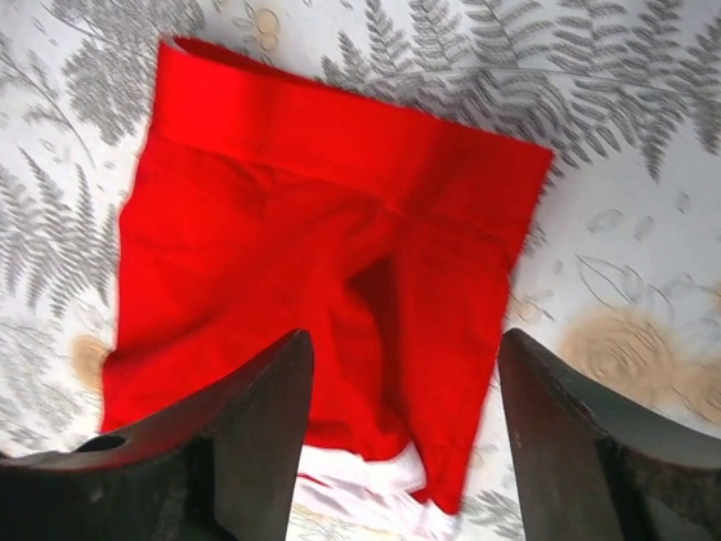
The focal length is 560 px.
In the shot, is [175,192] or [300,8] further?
[175,192]

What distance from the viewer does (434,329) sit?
0.228m

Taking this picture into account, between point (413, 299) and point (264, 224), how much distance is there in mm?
72

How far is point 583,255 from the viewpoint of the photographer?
0.200 metres

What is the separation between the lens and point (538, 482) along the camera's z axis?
10.4cm

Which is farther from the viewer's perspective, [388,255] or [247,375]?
[388,255]

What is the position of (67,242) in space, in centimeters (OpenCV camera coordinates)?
(-16.3, -1.6, 32.5)

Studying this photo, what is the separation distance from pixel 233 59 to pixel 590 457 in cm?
21.2

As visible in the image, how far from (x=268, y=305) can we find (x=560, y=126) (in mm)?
140

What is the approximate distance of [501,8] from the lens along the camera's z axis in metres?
0.190

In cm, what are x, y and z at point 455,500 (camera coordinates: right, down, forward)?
(4.4, 10.5, 25.2)

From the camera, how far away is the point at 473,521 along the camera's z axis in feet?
0.837

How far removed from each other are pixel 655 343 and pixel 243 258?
0.561 ft

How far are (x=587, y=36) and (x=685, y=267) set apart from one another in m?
0.086

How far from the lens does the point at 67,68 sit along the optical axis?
289 millimetres

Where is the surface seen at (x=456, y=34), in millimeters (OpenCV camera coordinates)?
(35, -86, 200)

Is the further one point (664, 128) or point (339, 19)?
point (339, 19)

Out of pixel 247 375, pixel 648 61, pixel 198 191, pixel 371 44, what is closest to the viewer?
pixel 247 375

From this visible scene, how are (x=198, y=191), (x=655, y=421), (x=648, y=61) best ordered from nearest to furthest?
(x=655, y=421) < (x=648, y=61) < (x=198, y=191)

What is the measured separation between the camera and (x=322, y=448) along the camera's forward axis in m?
0.267

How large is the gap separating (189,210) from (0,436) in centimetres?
28.3

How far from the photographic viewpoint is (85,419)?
364 mm

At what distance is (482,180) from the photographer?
0.672 ft
